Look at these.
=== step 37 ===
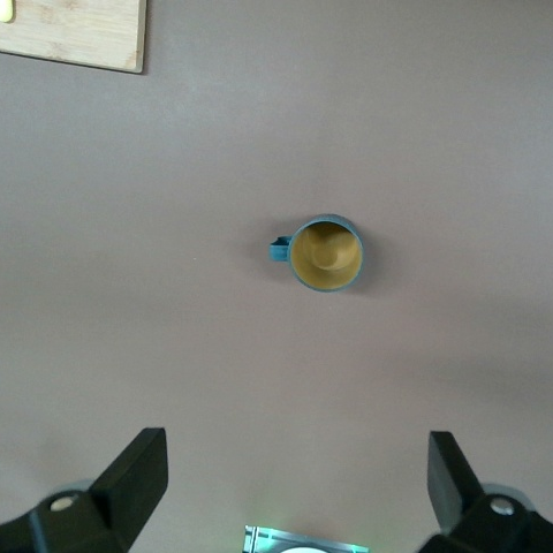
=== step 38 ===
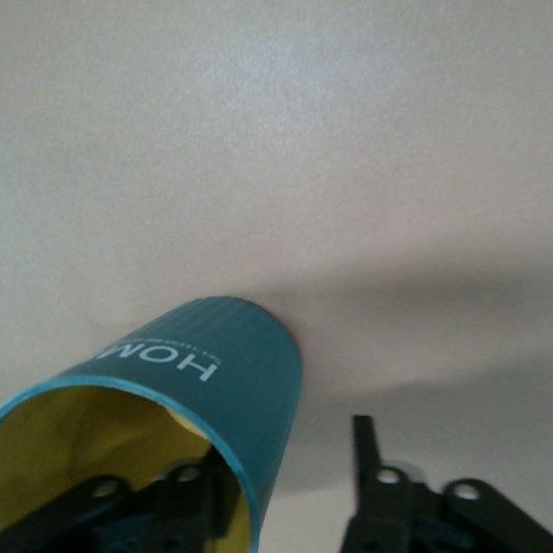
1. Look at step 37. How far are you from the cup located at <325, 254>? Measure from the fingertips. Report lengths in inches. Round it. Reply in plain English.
Distance is 17in.
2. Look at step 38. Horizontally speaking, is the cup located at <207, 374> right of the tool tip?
No.
